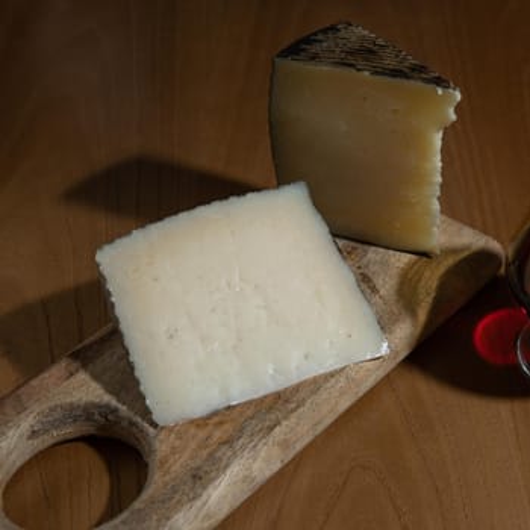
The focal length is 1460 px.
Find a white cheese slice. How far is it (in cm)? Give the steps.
Position in the image: (236, 302)
Endpoints: (118, 317), (358, 286)
Apparent size = sqrt((358 - 118)^2 + (317 - 286)^2) = 242 px
Real size ≈ 10.5 cm
Depth = focal length * real size / apparent size = 1460 * 10.5 / 242 = 63.3 cm
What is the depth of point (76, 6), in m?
0.910
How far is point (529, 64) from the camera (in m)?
0.859
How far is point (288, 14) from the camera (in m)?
0.896
